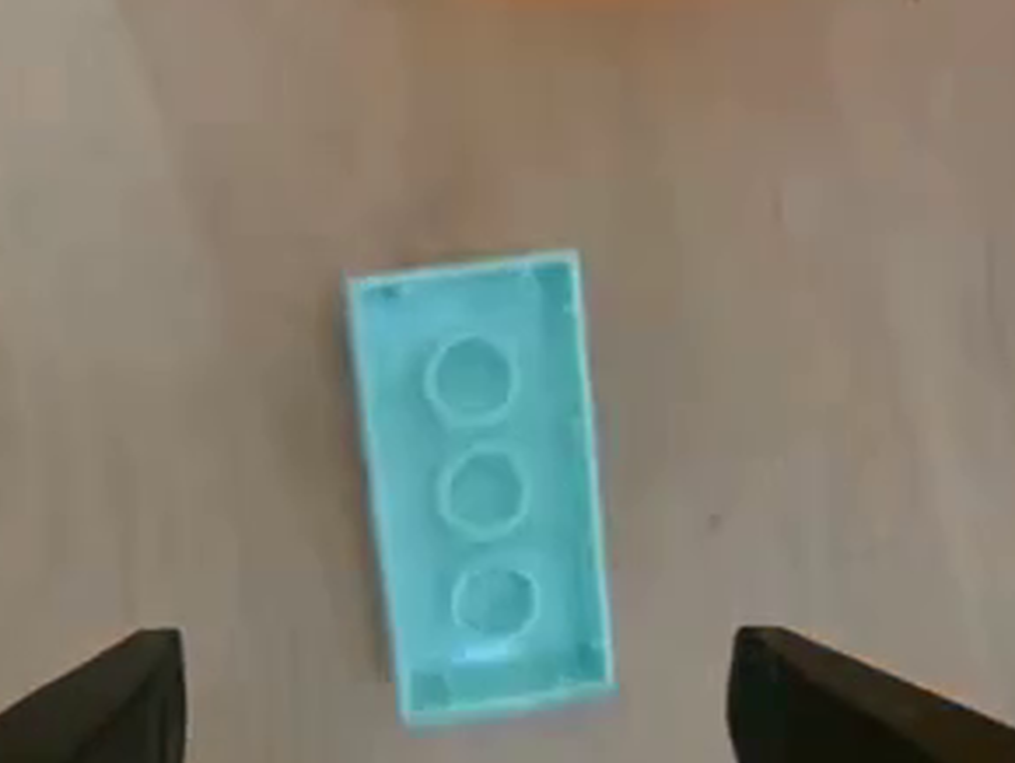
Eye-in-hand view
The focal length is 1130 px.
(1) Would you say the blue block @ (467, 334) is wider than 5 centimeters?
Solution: No.
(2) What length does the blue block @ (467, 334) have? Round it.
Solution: Roughly 6 centimeters.
